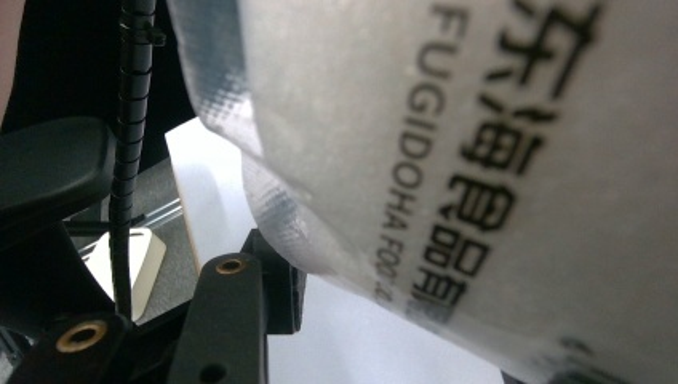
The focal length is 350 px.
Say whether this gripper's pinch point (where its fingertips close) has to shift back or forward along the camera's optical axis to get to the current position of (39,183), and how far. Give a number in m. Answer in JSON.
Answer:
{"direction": "forward", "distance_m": 0.084}

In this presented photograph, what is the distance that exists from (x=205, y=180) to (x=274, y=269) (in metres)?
0.239

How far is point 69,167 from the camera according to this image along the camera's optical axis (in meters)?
0.207

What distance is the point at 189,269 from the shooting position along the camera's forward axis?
1094 millimetres

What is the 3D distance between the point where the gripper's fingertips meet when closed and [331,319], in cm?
12.0

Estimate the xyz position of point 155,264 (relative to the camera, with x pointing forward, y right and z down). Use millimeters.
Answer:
(1107, -583, 234)

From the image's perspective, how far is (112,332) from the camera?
0.063m

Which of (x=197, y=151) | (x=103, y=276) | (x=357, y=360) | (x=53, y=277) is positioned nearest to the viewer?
(x=357, y=360)

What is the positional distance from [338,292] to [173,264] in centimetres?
106.3

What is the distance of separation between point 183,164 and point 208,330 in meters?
0.294

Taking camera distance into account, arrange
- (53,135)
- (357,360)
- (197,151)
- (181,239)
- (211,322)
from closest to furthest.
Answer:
(211,322), (357,360), (53,135), (197,151), (181,239)

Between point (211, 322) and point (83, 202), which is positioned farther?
point (83, 202)

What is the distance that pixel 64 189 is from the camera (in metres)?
0.195

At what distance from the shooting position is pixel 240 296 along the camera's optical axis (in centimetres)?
7.1

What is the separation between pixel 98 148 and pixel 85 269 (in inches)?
4.73

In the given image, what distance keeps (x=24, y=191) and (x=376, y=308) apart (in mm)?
210

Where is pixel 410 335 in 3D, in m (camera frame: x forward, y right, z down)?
(0.193, 0.040, 0.080)

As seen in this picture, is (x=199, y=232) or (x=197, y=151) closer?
(x=199, y=232)

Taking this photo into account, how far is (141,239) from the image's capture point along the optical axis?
1.103m

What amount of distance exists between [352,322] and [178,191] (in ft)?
0.651

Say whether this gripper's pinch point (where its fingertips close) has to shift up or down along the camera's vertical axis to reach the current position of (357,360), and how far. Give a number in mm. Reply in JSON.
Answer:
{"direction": "down", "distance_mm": 87}

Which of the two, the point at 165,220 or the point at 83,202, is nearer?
the point at 83,202

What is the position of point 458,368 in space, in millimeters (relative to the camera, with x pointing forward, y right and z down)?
(178, 62, 91)

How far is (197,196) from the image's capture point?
296 mm

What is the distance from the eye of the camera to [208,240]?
266 mm

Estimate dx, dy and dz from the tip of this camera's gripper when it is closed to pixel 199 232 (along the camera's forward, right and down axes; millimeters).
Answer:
(160, -118, 26)

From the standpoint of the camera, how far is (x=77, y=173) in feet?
0.664
